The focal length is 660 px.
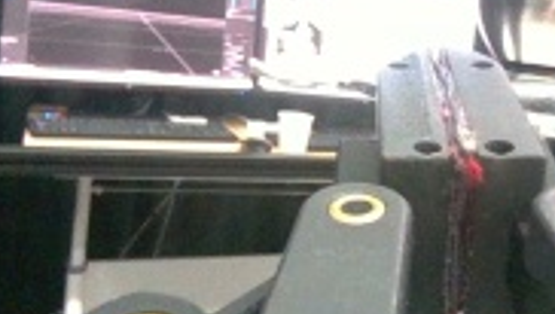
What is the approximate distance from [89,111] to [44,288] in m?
0.692

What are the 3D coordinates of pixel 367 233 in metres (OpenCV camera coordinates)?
(0.010, 0.008, 0.071)

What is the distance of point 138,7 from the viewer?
1.563 meters

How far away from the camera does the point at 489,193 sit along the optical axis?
8.2 cm

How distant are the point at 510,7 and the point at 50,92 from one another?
168.6cm

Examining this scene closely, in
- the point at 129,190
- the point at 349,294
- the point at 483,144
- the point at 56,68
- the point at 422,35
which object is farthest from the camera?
the point at 129,190

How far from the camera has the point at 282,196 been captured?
2056 millimetres

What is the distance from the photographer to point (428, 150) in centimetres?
8.8

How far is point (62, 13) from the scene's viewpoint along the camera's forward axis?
1.517 metres

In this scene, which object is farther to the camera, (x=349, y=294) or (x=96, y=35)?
(x=96, y=35)

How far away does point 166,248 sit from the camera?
1.994 metres

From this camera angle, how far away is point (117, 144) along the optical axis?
4.289 feet

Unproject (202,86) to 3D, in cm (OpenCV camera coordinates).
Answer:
(-17.7, -17.4, 165.3)

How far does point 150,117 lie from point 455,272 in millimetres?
1583

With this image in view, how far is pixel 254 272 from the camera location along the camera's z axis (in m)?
1.773

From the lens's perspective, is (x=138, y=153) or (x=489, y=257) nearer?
(x=489, y=257)

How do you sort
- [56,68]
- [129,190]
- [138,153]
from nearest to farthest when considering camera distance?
1. [138,153]
2. [56,68]
3. [129,190]

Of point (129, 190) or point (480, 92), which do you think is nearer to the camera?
point (480, 92)

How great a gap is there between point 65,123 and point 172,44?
0.305 meters

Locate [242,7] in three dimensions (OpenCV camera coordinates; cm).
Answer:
(-8.4, -37.0, 163.7)

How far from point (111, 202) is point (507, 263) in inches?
75.20

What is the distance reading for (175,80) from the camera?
1627 millimetres

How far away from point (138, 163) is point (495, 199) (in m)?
1.043
